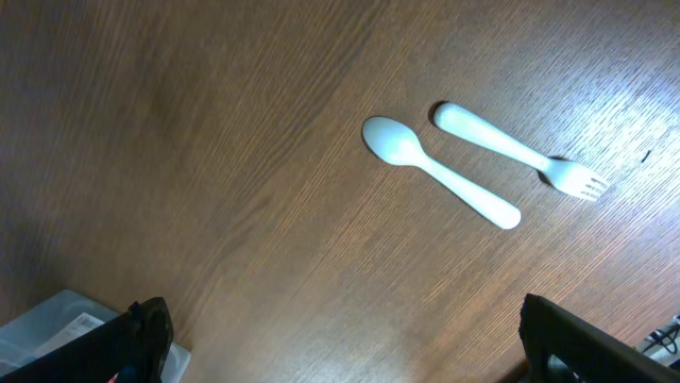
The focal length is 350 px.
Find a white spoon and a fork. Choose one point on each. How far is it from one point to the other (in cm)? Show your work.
White spoon: pixel (393, 143), depth: about 28.3 cm
Fork: pixel (572, 179), depth: about 27.9 cm
Gap across the image: about 14.8 cm
Depth gap = 28.3 - 27.9 = 0.4 cm
Total distance = sqrt(gap across the image^2 + depth gap^2) = sqrt(14.8^2 + 0.4^2) = 14.8 cm
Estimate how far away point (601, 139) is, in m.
0.28
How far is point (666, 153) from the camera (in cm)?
27.5
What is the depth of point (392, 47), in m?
0.27
